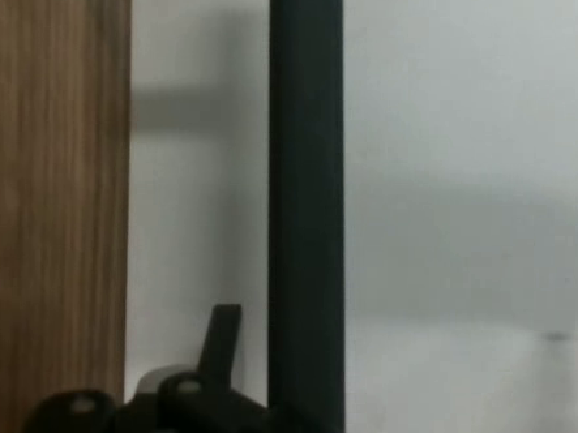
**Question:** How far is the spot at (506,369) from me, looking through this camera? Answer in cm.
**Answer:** around 22.4 centimetres

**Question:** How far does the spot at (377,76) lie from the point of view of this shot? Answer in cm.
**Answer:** around 23.0 centimetres

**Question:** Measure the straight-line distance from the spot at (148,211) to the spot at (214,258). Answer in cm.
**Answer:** around 2.4 centimetres

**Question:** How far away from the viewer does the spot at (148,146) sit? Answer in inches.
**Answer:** around 9.2 inches

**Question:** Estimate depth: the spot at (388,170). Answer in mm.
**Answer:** around 228 millimetres

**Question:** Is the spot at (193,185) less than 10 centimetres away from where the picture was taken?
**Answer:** no

